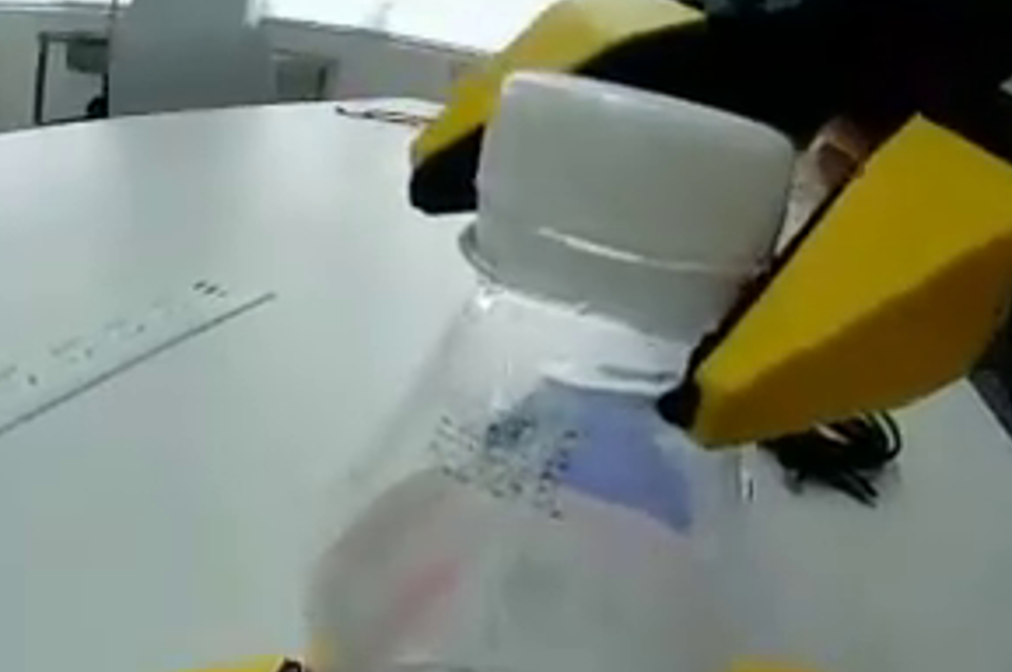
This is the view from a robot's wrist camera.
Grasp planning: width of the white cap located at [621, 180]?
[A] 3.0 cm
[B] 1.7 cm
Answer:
A
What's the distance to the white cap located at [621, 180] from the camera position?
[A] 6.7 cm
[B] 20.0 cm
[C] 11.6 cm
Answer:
A
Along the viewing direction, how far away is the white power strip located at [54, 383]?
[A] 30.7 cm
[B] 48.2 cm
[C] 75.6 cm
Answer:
A
